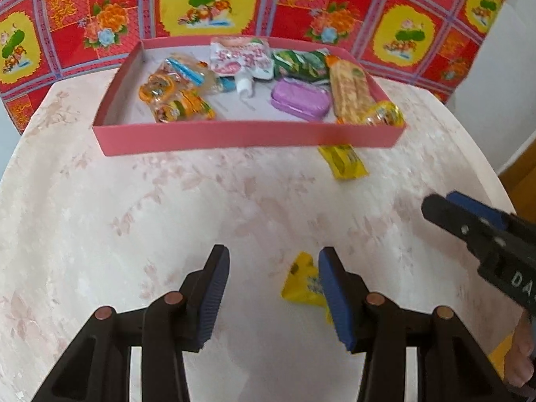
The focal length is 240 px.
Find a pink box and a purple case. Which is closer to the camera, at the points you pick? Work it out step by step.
Pink box: pixel (124, 126), depth ≈ 14.5 cm
Purple case: pixel (302, 100), depth ≈ 21.9 cm
Comparison: 14.5 < 21.9
Closer: pink box
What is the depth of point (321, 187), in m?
0.186
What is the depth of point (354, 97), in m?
0.226
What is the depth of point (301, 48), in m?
0.286
